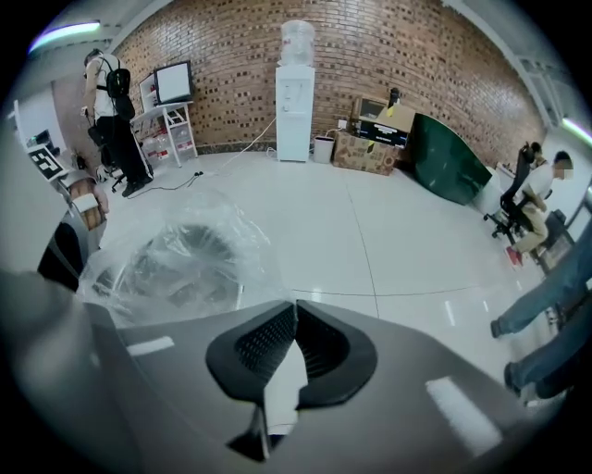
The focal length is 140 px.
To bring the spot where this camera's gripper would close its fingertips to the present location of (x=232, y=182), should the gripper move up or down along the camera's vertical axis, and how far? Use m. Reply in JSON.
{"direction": "up", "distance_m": 0.428}

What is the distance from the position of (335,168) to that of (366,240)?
35.36 inches

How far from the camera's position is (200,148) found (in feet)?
5.084

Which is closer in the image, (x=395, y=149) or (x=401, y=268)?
(x=401, y=268)

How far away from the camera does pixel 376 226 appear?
0.690 m

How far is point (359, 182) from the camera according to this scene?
41.03 inches

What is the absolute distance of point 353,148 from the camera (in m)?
1.110

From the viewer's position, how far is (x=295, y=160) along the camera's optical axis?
4.259ft

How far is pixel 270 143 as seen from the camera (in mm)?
1506

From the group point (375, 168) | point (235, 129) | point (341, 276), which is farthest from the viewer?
point (235, 129)

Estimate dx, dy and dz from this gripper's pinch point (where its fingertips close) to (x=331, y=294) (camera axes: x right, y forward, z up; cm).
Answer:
(12.7, 33.6, -15.6)

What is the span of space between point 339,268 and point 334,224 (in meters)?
0.245

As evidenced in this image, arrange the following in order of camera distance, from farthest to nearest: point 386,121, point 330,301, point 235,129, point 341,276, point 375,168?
point 235,129
point 375,168
point 386,121
point 341,276
point 330,301

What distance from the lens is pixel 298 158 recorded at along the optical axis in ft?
4.101

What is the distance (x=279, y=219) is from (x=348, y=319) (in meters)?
0.639

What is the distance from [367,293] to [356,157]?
3.978 feet

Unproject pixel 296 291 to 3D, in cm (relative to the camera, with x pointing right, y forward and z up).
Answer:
(0.1, 44.9, -19.6)

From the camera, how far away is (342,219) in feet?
2.332

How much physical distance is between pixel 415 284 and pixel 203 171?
1743 millimetres

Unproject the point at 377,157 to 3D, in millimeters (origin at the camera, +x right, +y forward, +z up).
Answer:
(776, 1124, 713)

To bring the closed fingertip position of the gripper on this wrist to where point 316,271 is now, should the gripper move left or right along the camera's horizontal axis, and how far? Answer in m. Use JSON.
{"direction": "right", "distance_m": 0.083}

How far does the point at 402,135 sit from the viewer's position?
36.76 inches

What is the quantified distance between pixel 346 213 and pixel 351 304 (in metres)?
0.491

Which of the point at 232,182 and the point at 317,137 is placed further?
the point at 317,137

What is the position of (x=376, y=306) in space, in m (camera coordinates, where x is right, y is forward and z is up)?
(0.277, 0.408, -0.254)

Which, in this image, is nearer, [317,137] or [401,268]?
[401,268]

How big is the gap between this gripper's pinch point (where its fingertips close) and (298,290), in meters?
0.373
